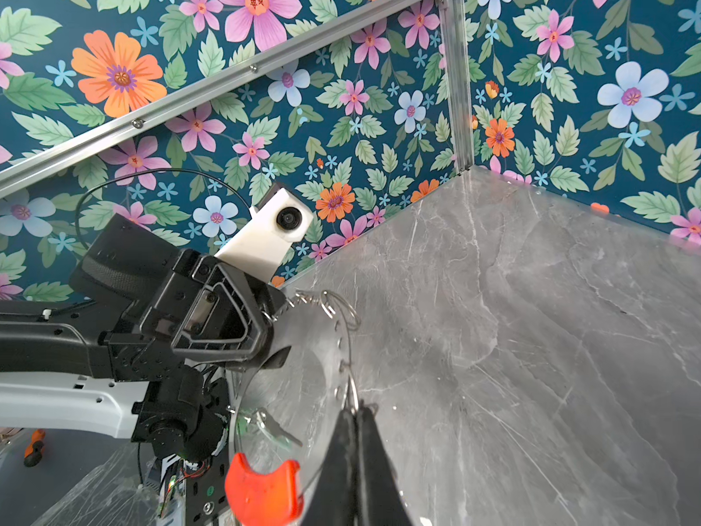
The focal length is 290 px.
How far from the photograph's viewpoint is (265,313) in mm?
212

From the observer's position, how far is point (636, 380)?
0.34 metres

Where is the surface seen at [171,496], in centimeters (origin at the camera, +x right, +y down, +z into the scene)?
(-24.9, 30.2, 42.2)

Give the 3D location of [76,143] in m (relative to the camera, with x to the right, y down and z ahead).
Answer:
(-0.433, -0.178, 0.468)

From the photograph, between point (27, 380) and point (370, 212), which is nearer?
point (27, 380)

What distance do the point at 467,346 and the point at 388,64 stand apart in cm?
56.7

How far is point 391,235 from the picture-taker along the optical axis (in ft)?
2.25

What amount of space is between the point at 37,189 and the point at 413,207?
0.72 meters

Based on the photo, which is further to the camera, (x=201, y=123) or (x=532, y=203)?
(x=532, y=203)

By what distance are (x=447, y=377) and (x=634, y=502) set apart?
0.20 metres

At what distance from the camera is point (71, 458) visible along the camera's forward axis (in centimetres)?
53.7

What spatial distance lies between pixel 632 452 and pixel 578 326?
0.15 meters

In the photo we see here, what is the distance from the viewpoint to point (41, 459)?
55.8 centimetres

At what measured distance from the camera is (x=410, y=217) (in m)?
0.71

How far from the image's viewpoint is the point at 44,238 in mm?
532

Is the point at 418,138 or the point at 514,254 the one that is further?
the point at 418,138

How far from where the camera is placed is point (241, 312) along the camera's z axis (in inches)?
7.41

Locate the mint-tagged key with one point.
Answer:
(275,430)
